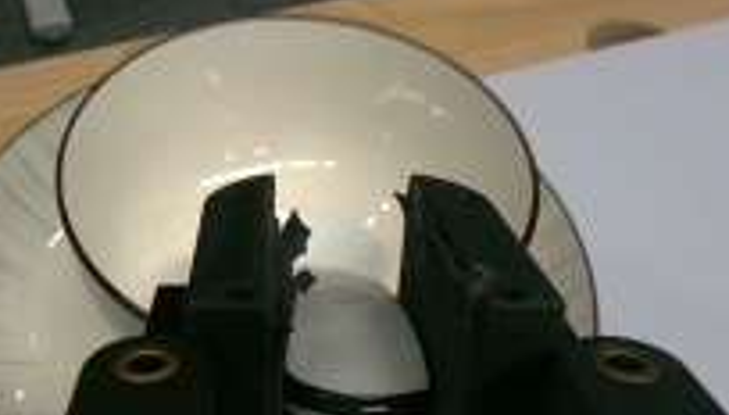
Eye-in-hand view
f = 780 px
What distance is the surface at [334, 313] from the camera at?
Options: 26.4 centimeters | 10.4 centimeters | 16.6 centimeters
10.4 centimeters
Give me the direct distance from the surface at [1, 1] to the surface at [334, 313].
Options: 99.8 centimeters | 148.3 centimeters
148.3 centimeters
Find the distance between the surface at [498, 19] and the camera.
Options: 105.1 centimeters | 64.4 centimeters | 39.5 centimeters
39.5 centimeters
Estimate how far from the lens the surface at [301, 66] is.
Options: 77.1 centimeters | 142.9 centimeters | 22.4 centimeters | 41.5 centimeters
22.4 centimeters
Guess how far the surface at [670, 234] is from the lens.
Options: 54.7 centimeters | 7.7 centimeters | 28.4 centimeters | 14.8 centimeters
28.4 centimeters
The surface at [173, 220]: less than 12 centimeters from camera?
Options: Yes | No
No
